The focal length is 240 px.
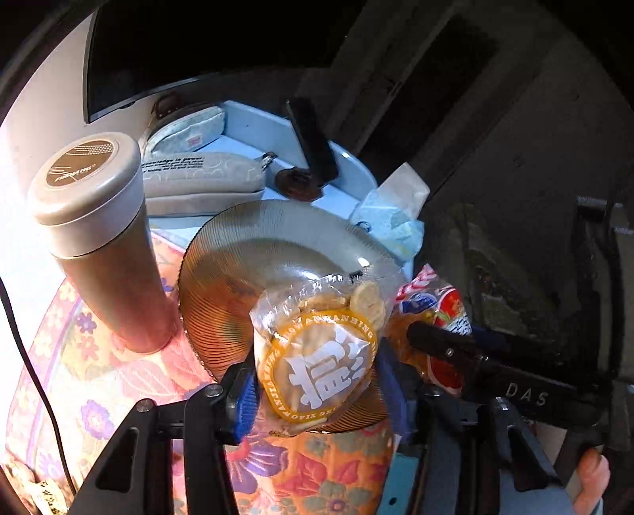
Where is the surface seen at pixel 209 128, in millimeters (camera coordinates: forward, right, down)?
(375, -212, -295)

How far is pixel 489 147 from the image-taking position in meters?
1.273

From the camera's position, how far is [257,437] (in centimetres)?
20.1

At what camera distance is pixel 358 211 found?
399 mm

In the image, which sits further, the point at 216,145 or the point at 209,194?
the point at 216,145

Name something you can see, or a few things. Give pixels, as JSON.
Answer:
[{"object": "clear cookie bag", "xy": [317, 357]}, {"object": "tall brown flask", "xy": [107, 253]}]

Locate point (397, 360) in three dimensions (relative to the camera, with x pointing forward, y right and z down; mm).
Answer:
(102, 35, 36)

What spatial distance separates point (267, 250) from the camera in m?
0.282

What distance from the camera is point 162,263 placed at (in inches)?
9.93

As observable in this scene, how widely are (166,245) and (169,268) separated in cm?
3.5

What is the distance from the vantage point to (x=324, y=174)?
0.382m

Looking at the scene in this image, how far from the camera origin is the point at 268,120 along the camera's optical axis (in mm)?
403

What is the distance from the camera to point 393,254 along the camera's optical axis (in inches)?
16.65

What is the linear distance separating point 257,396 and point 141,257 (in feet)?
0.342

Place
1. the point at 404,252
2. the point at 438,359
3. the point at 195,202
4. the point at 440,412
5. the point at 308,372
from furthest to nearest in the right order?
the point at 404,252 → the point at 195,202 → the point at 438,359 → the point at 308,372 → the point at 440,412

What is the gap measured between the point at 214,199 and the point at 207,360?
0.206 meters

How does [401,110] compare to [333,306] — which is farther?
[401,110]

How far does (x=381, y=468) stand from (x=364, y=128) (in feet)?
6.154
